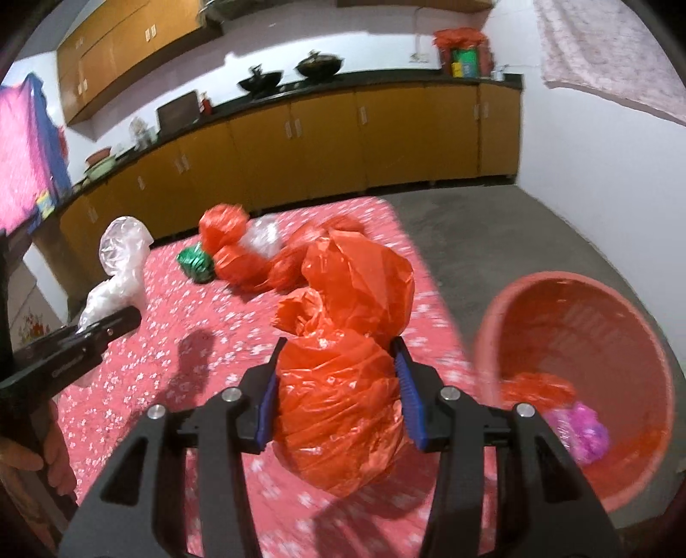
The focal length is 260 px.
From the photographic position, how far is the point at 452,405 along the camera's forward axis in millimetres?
67

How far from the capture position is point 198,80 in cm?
136.1

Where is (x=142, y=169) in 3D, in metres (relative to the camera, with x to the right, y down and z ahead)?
(-1.343, -0.753, 1.292)

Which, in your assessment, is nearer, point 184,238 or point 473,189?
point 473,189

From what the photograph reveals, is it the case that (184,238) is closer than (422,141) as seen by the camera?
No

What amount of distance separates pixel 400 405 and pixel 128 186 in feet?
6.93

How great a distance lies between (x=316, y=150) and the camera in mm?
1404

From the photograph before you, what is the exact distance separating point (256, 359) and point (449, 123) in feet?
5.44

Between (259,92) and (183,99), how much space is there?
746 millimetres

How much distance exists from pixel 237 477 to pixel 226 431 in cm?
1.5

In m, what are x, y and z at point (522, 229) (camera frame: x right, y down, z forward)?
(0.967, -0.274, 1.142)

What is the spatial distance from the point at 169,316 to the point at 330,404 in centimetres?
30.9

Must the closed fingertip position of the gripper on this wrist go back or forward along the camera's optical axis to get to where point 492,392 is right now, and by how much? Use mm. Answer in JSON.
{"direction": "forward", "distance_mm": 28}

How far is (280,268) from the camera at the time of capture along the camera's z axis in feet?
0.93

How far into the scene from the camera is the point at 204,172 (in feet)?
4.59

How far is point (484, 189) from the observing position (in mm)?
1544

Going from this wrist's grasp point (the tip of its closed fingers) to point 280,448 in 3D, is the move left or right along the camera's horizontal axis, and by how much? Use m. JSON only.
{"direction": "left", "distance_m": 0.023}

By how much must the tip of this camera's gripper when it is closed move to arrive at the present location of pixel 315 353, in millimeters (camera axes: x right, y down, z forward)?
(-10, -11, -39)

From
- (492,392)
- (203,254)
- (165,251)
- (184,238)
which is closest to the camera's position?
(492,392)

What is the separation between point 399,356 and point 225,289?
0.915 ft

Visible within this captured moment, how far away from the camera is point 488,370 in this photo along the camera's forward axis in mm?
172

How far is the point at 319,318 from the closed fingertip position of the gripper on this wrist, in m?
0.04

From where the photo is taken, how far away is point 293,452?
78mm

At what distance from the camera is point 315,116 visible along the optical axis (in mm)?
1266

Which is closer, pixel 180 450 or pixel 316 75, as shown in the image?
pixel 180 450

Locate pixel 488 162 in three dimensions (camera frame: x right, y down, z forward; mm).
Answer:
(996, -799, 1455)

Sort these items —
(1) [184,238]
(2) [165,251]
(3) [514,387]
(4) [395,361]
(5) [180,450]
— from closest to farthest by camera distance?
1. (5) [180,450]
2. (4) [395,361]
3. (3) [514,387]
4. (2) [165,251]
5. (1) [184,238]
